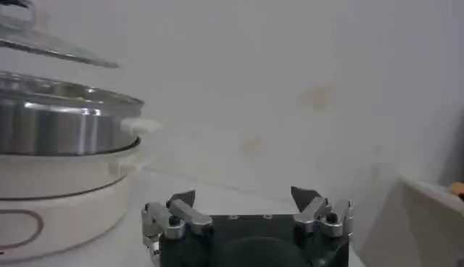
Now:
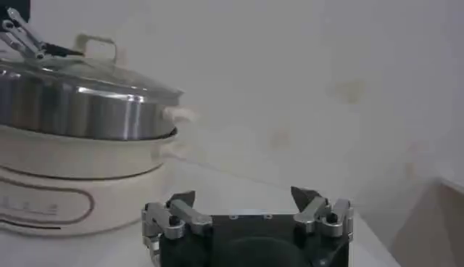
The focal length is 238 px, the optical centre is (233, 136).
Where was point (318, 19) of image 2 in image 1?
[284, 29]
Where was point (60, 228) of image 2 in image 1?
[4, 252]
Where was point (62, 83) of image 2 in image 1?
[3, 99]
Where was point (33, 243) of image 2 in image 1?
out of view
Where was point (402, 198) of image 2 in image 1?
[370, 200]
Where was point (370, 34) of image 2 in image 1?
[333, 44]
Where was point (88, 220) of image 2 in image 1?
[37, 242]
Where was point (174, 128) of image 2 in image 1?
[136, 140]
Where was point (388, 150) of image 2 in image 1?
[355, 154]
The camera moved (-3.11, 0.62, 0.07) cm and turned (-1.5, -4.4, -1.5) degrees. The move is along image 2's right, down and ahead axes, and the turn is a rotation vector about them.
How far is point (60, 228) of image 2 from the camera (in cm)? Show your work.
Same point in image 1: (4, 252)
Lens distortion: small
Without the rotation = (4, 252) rotated by (1.5, 4.4, 1.5) degrees = (37, 232)
Disparity in x = 37 - 60 = -23 px
Pixels from centre = 37 - 233 = -196 px
Depth = (focal length * move right - pixels from centre * move ahead) / disparity = (238 * (-3.11) - (-196) * 0.07) / (-23) = (-740.18 - (-13.72)) / (-23) = -726.46 / (-23) = 31.6 cm
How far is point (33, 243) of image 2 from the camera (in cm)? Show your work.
Same point in image 1: out of view, so can't triangulate
Depth ≈ 31.1 cm
